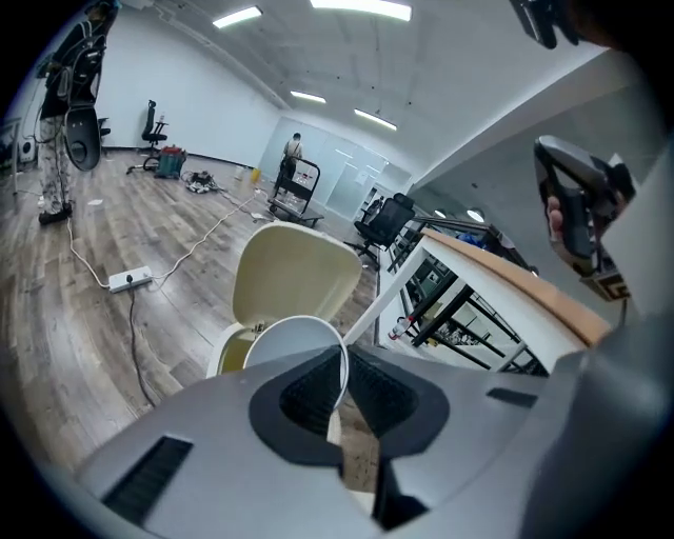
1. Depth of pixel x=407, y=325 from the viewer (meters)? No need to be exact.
0.9 meters
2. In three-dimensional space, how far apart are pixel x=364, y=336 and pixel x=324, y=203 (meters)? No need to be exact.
5.0 meters
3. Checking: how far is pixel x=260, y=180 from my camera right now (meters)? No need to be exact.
3.9 meters
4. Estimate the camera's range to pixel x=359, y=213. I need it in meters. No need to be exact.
5.2 meters
